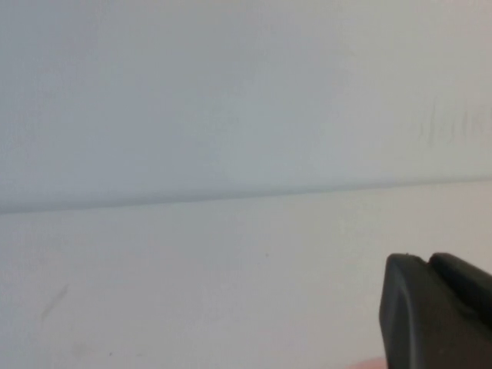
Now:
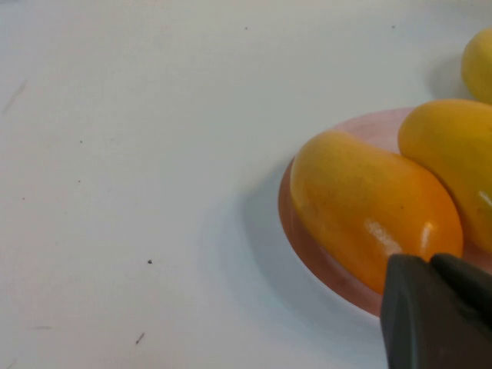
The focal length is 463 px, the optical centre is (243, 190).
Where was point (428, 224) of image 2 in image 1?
out of view
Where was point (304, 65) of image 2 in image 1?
[321, 299]
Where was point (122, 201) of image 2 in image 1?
out of view
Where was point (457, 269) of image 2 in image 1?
on the gripper
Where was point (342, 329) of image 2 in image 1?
out of view
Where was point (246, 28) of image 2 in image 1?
[270, 256]
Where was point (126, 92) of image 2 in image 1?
[159, 309]
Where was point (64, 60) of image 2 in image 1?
[107, 271]
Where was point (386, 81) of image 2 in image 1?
hidden
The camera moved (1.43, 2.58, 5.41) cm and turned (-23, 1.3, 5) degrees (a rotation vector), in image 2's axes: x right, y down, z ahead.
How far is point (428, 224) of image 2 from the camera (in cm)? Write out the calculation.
Match in image 1: out of view, so can't triangulate
Depth by eye ≈ 21.0 cm
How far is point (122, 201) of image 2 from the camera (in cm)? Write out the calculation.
Match in image 1: out of view, so can't triangulate
Depth by eye ≈ 33.0 cm
